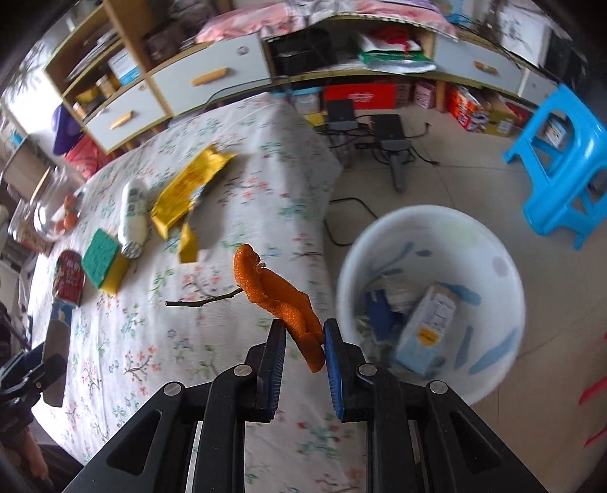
nearer the camera, the spot at (x=413, y=204) or the spot at (x=460, y=271) ... the spot at (x=460, y=271)
depth of the spot at (x=352, y=307) ... 182 millimetres
camera range to the spot at (x=391, y=92) ... 666 millimetres
range offset the spot at (x=446, y=162) behind the spot at (x=244, y=212) ... 386 millimetres
